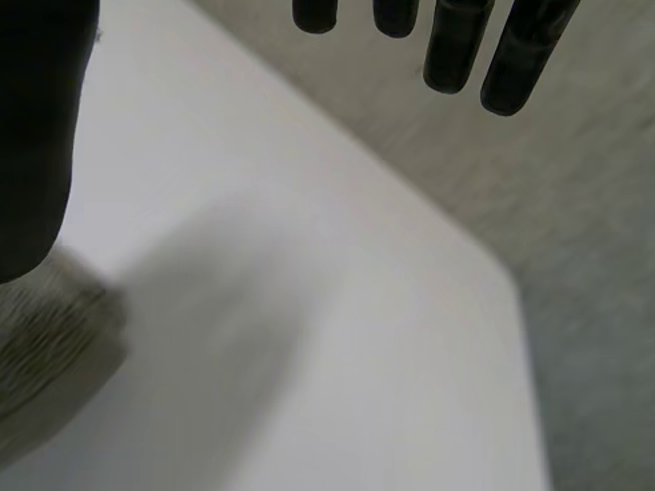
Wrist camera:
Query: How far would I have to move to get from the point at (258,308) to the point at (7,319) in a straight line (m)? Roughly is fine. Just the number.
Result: 0.13
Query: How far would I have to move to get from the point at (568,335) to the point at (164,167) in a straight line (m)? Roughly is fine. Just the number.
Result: 0.55
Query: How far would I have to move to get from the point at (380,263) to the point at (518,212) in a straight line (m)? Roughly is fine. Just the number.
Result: 0.26
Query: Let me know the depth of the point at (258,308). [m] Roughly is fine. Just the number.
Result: 0.29
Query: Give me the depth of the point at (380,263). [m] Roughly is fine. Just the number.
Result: 0.42
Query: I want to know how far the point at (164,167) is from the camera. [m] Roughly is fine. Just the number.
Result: 0.32
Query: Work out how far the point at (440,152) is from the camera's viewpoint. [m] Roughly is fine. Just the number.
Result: 0.60
